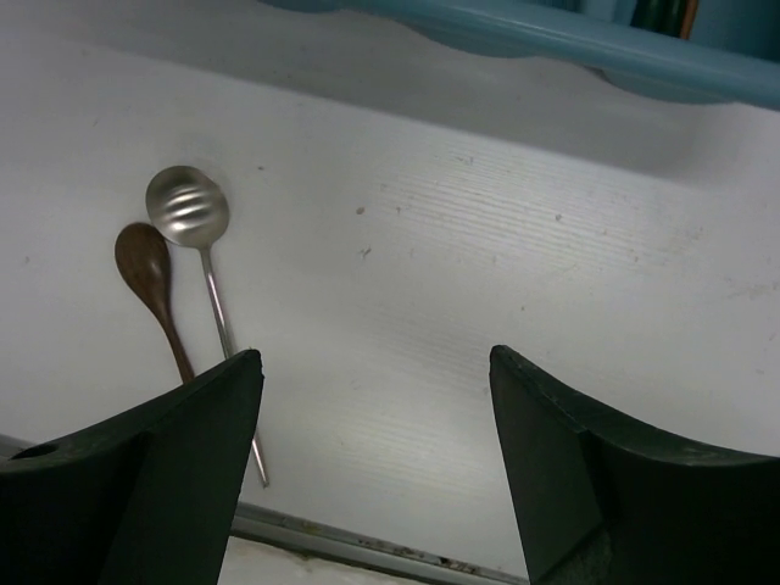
How far is it, along the gripper's heading, from the fingertips to the brown spoon near x=143, y=262?
around 0.128 metres
What depth would a depth sensor at the camera report for the silver spoon near x=187, y=201?
around 0.291 metres
How far is it from the fingertips to the metal rail near x=366, y=549?
around 0.229 metres
Is the silver spoon near x=187, y=201 leftwards compared to the claw?
yes
To grab the brown spoon near x=143, y=262, do I steer left or right?
left
